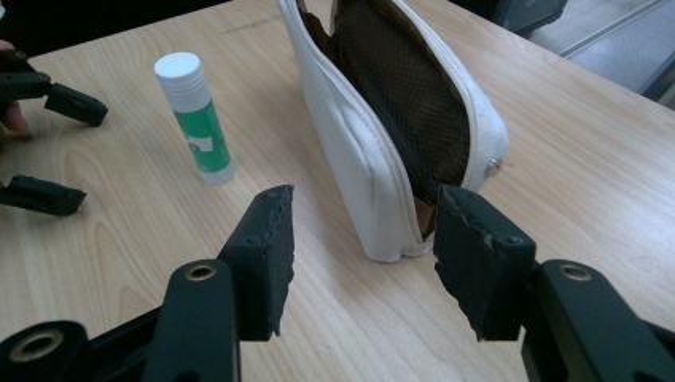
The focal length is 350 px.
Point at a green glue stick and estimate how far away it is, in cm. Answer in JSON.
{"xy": [196, 120], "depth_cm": 21.5}
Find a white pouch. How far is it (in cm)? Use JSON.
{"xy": [382, 134], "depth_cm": 16.1}
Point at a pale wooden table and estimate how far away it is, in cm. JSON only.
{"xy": [591, 167], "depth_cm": 28.0}
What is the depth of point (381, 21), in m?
0.233
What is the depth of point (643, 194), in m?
0.264
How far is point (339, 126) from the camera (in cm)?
17.0
